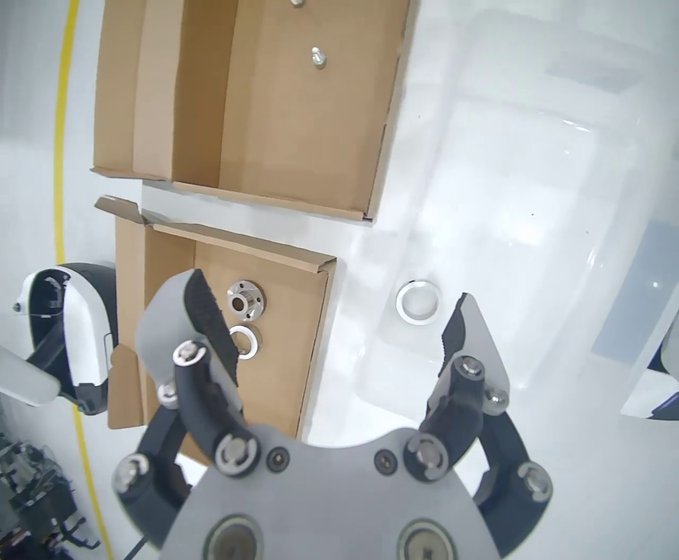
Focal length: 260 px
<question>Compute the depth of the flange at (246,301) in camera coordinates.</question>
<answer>roughly 13 inches</answer>
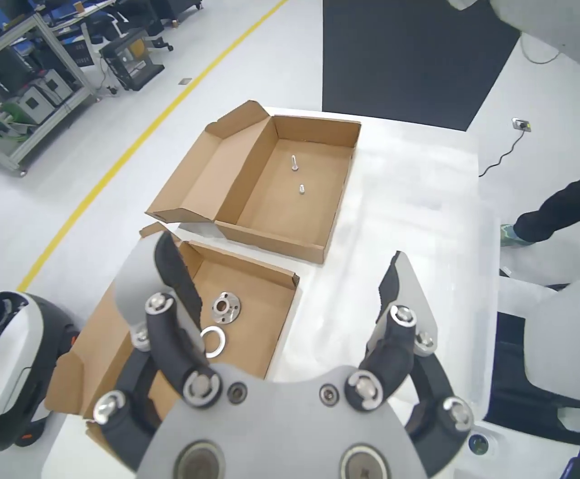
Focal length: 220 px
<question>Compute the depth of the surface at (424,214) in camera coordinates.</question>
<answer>roughly 16 inches</answer>
